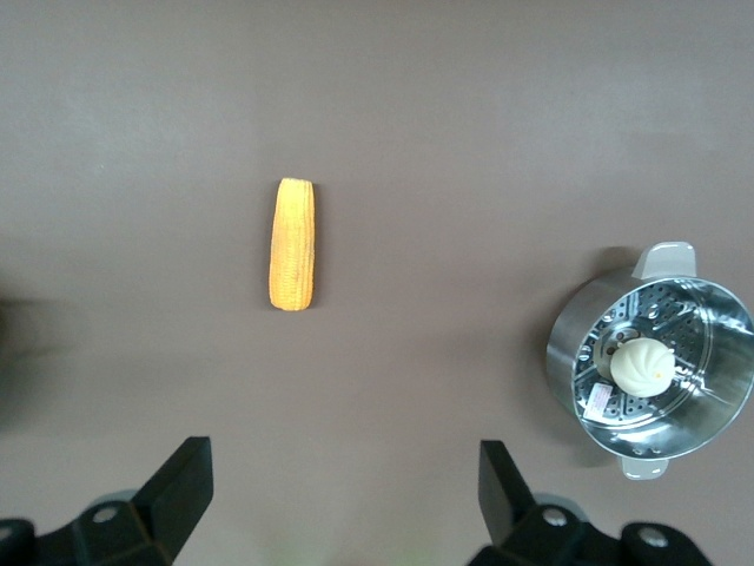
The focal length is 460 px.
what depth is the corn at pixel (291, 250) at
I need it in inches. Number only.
20.4
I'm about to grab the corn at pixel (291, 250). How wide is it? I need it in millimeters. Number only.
48
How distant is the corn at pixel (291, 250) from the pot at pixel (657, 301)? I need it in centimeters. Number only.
48.7
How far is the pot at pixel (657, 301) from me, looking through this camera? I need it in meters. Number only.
0.609
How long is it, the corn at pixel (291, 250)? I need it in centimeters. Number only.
15.1
